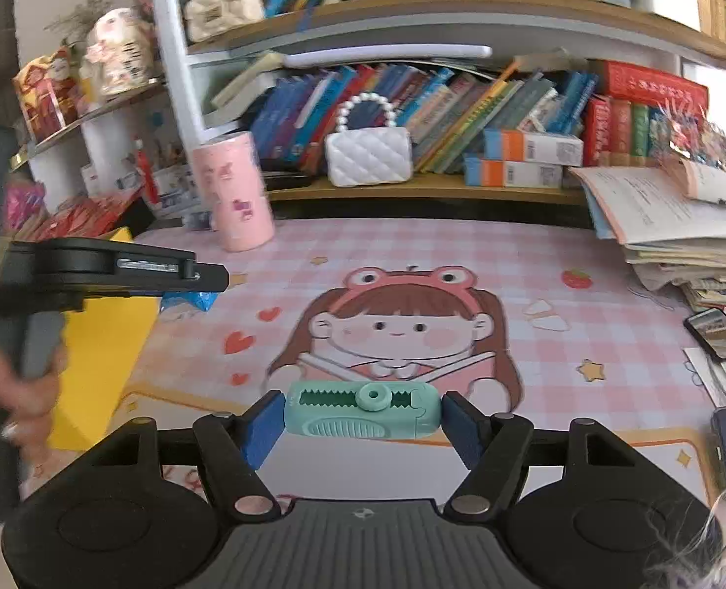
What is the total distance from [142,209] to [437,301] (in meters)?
0.683

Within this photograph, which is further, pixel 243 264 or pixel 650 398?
pixel 243 264

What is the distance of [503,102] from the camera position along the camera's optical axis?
0.472 m

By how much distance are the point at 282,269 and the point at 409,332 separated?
0.199 m

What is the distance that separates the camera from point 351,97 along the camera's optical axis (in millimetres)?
501

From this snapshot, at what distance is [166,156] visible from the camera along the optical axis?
79.3 centimetres

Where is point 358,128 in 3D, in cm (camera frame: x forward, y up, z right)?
(52.9, 25.6, -0.7)

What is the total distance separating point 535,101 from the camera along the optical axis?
0.458 metres

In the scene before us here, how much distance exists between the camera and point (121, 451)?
0.067 metres

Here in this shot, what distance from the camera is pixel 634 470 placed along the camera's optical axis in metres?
0.054

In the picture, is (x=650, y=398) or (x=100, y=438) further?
(x=100, y=438)

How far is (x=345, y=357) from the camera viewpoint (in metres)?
0.311

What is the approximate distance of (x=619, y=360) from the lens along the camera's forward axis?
0.257m

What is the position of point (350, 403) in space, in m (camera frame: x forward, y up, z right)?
(0.129, -0.039, -0.005)

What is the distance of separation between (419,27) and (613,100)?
34.2 cm

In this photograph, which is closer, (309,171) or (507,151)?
(507,151)

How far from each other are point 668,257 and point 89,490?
1.430 ft
